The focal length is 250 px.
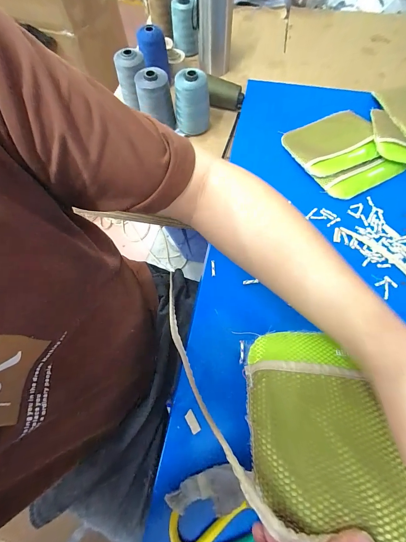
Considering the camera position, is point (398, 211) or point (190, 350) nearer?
point (190, 350)

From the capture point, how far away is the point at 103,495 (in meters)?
0.421

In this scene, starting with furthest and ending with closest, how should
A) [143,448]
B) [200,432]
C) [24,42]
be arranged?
[143,448] → [200,432] → [24,42]

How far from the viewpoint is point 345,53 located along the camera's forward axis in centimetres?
62.9

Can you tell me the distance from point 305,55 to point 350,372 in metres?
0.833

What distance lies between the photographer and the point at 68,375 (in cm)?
27.8

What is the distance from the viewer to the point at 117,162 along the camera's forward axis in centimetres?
19.1

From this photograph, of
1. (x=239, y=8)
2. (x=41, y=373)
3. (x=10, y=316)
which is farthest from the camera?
(x=239, y=8)

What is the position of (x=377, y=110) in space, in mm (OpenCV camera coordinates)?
(372, -344, 500)

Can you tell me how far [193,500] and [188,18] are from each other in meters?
0.929

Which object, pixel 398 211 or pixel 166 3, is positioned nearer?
pixel 398 211

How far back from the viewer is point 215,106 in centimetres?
57.9

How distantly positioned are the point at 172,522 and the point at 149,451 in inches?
6.73

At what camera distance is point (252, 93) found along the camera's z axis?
1.961 ft

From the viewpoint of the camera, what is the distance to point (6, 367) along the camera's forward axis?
8.63 inches

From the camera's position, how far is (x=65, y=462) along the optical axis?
0.310 metres

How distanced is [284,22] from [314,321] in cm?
92.5

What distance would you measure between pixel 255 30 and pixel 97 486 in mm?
1127

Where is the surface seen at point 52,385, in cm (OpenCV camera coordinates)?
(-14.7, 11.0, 26.0)

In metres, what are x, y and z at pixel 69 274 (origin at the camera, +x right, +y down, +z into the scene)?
(-0.129, 0.002, 0.249)

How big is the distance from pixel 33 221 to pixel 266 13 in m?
0.968

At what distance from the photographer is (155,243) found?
129.9 cm

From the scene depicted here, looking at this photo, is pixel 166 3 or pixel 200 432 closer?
pixel 200 432
